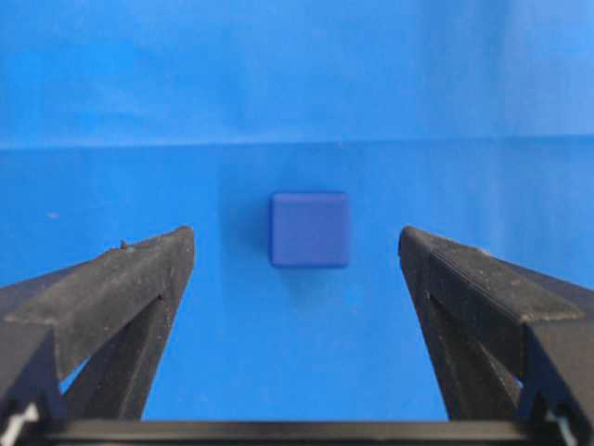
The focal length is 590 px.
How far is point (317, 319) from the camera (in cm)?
33.9
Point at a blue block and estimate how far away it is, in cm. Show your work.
Pixel: (310, 229)
Opposite edges: (269, 229), (349, 229)
Size in pixels = 349 - 269 = 80 px
Physical size ~ 4.0 cm
Depth = focal length * physical size / size in pixels = 590 * 4.0 / 80 = 29.5 cm
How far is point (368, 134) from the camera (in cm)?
33.6
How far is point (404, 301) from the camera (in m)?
0.34
